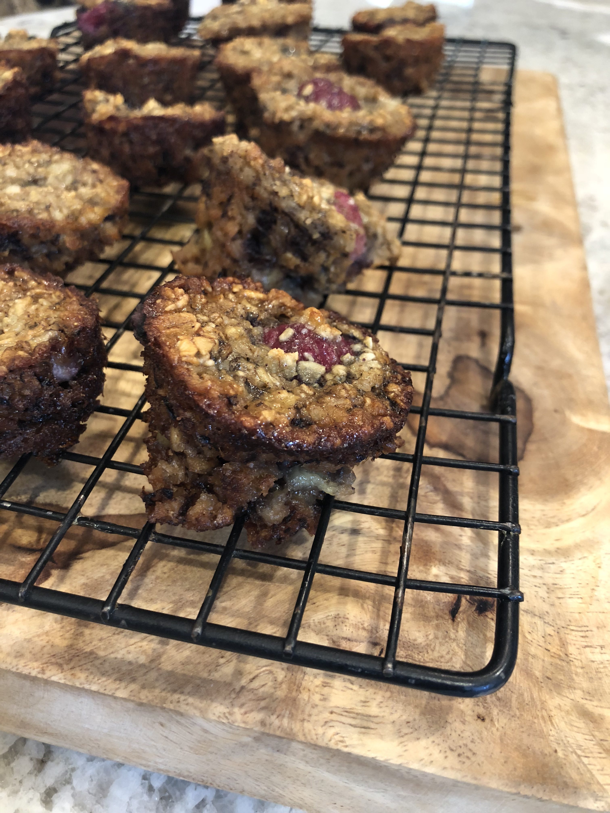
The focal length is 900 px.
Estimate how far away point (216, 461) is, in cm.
21.5
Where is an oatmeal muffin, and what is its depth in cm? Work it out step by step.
Location: (259, 405)
Edges: (144, 369), (395, 447)
Span in the image = √((395 − 144)² + (447 − 369)²) = 263 px
Real span ≈ 6.4 cm
Depth = focal length × real span / span in the image = 900 × 6.4 / 263 = 21.9 cm
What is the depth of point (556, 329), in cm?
30.8
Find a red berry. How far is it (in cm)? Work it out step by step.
Location: (307, 345)
Edges: (263, 333), (348, 352)
Span in the image = √((348 − 263)² + (352 − 333)²) = 87 px
Real span ≈ 2.2 cm
Depth = focal length × real span / span in the image = 900 × 2.2 / 87 = 22.8 cm
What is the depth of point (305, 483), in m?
0.22
